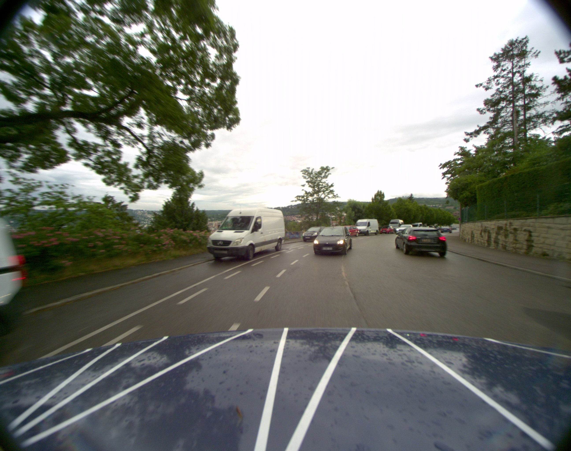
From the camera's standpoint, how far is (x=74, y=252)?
22.2 feet

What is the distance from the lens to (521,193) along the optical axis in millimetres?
10674

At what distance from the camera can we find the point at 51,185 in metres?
18.9

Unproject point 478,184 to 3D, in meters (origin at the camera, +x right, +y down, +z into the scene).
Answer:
(17.12, -3.85, 17.90)

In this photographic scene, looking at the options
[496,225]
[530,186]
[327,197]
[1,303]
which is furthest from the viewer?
[327,197]

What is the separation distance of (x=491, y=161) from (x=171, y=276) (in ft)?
98.9

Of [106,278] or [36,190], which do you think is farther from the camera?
[36,190]

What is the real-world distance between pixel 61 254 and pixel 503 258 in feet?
56.7

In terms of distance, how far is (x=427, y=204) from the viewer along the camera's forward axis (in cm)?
7227

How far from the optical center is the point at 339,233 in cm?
1237

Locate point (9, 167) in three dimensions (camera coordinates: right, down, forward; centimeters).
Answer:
(-1340, -289, 968)

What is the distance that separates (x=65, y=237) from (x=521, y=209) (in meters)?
20.3

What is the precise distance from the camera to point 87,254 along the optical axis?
6596 millimetres

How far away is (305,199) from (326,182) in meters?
4.30

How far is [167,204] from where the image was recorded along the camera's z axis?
1928 cm

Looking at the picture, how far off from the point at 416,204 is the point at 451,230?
13.5 meters

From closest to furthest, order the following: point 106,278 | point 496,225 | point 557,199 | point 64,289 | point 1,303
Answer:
point 1,303 < point 64,289 < point 106,278 < point 557,199 < point 496,225

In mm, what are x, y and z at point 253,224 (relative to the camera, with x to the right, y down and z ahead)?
(-1619, -153, 9646)

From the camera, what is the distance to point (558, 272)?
22.4ft

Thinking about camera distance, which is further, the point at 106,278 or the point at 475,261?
the point at 475,261

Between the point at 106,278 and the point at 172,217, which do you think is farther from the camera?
the point at 172,217

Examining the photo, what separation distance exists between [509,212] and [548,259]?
425 cm

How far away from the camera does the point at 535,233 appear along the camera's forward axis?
9.07m
